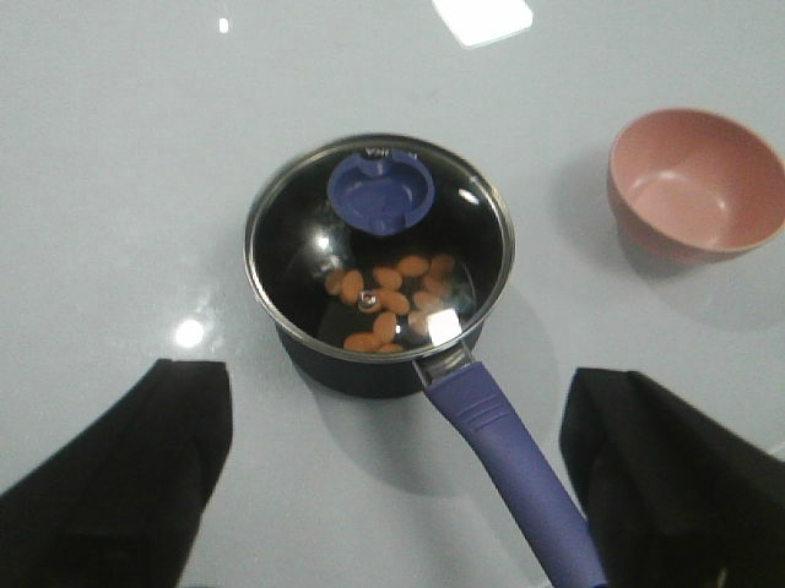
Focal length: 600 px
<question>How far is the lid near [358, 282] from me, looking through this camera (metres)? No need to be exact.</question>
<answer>Approximately 0.40 m</answer>
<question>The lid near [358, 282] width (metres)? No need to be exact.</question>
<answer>Approximately 0.17 m</answer>
